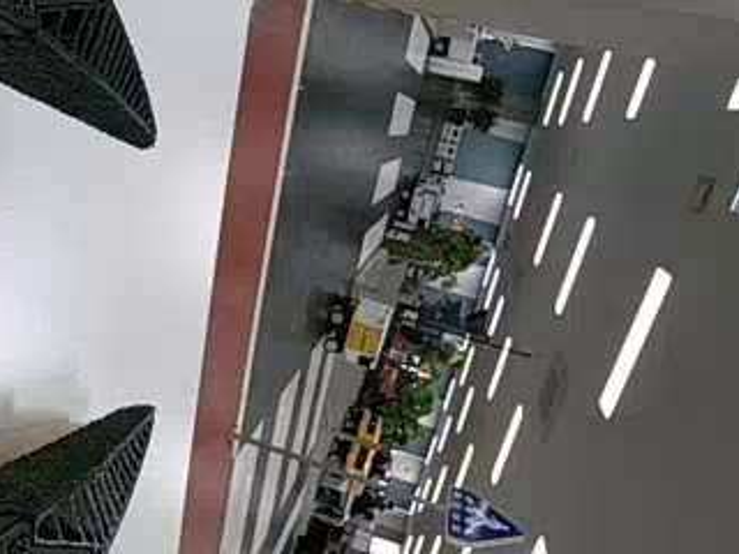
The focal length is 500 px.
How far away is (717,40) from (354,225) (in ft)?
14.29

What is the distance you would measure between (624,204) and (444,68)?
4396 millimetres

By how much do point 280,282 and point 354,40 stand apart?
1994 mm

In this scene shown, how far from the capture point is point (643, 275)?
13.660 feet

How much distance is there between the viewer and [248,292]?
10.431 feet

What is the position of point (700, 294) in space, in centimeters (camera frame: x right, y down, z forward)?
(210.4, 11.0, 321.1)

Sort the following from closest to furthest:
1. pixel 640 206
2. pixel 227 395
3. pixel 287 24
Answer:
pixel 287 24 < pixel 227 395 < pixel 640 206

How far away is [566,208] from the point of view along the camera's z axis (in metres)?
7.51

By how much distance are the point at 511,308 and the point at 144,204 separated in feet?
32.11

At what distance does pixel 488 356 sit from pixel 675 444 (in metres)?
7.06

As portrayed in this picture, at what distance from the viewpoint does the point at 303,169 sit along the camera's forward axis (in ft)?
11.81

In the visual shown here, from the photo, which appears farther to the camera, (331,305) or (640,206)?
(331,305)

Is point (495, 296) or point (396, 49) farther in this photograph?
point (495, 296)

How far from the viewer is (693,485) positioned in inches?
107.12

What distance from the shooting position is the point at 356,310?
5822 mm

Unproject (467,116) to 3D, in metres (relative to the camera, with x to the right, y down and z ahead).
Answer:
(2.750, -4.516, 14.096)

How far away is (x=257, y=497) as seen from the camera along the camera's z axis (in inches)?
183.41

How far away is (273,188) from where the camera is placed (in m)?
3.12

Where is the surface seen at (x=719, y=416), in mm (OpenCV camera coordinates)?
(1856, 742, 2683)

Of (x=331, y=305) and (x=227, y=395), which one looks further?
(x=331, y=305)

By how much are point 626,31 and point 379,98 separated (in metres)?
3.65

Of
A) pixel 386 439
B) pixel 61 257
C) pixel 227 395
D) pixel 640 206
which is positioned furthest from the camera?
pixel 386 439

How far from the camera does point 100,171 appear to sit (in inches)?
13.53
